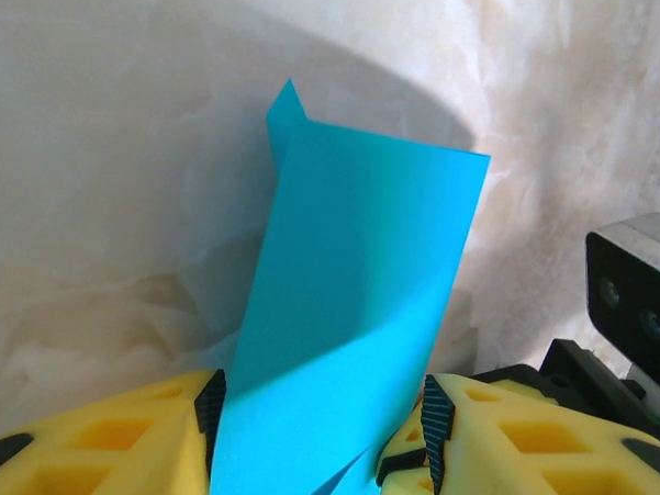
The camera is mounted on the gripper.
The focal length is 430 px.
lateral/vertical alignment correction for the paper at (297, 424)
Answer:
Aiming the tool tip at the paper without moving forward requires 0.3 inches left and 0.6 inches down.
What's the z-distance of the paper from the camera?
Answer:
Along the camera's viewing axis, the paper is 4.1 inches out.
